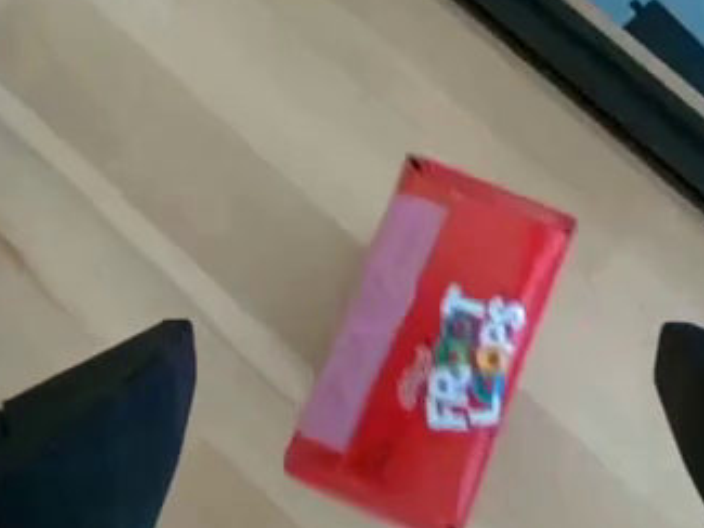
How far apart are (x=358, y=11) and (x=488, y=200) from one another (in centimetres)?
16.1

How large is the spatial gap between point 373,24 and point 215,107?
71mm

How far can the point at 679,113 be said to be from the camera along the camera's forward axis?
0.832 feet

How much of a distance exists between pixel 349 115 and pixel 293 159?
0.092 feet

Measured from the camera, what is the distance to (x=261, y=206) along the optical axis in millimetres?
272

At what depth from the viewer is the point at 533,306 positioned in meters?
0.145

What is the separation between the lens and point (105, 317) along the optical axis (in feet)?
0.882

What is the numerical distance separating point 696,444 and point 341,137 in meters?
0.200

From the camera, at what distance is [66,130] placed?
0.275 metres

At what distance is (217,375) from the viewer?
26.7cm

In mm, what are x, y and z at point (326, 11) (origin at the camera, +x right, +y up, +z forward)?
(-10, 101, 278)

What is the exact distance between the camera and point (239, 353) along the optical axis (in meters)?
0.268

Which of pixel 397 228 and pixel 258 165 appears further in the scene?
pixel 258 165

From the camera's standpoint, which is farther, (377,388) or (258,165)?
(258,165)

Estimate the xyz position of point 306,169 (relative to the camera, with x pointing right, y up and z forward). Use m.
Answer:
(-0.018, 0.037, 0.273)

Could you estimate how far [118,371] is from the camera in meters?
0.085

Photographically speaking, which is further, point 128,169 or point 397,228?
point 128,169

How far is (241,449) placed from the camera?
265 millimetres

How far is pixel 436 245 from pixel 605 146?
0.158m

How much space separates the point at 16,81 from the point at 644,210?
0.252 metres

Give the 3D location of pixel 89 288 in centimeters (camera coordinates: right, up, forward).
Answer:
(-10.0, -0.9, 27.0)
